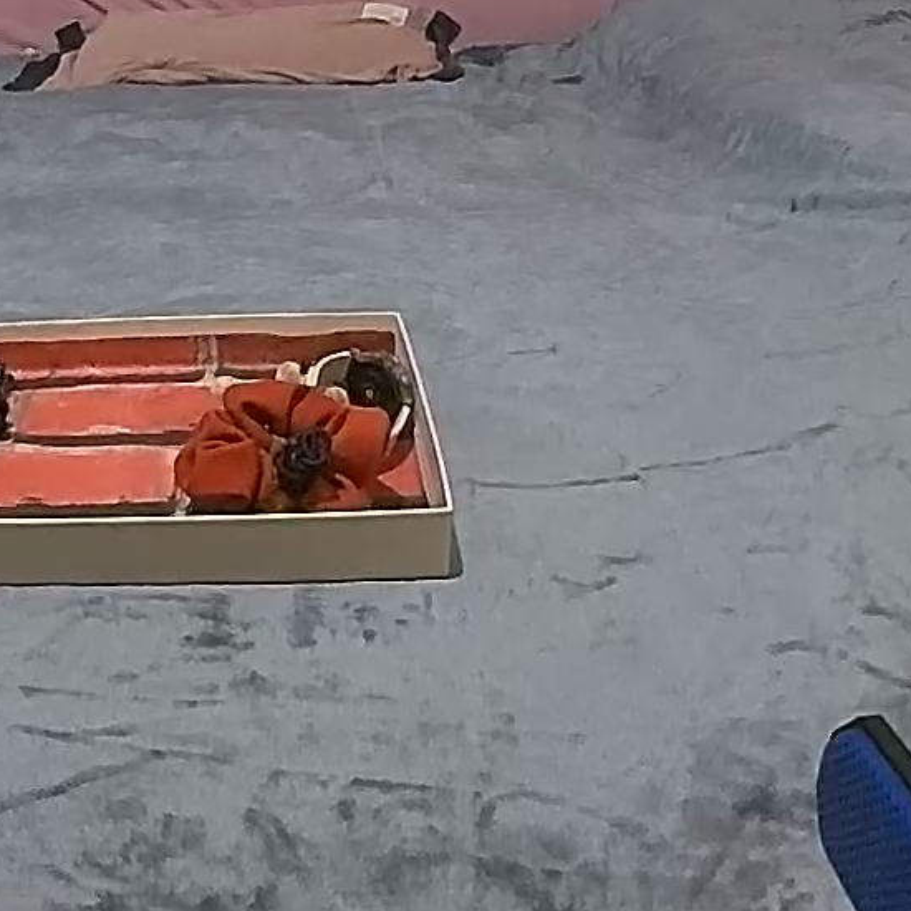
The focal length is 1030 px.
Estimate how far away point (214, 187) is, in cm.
101.6
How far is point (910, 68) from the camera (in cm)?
134.7
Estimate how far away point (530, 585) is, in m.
0.440
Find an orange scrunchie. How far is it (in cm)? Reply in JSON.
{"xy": [282, 448], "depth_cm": 47.9}
